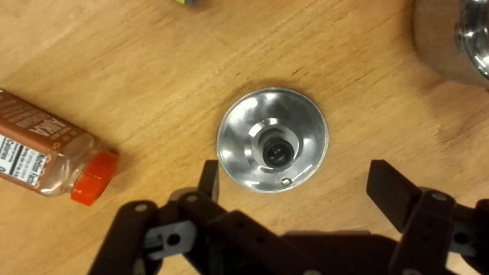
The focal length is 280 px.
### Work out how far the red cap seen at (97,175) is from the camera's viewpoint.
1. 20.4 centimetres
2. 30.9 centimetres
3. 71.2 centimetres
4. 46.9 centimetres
1.

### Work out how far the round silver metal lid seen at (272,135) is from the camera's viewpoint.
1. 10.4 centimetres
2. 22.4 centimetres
2.

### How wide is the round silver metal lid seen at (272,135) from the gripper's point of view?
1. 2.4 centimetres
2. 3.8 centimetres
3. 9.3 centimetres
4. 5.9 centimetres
3.

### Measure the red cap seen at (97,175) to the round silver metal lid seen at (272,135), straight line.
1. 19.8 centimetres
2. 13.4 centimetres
2.

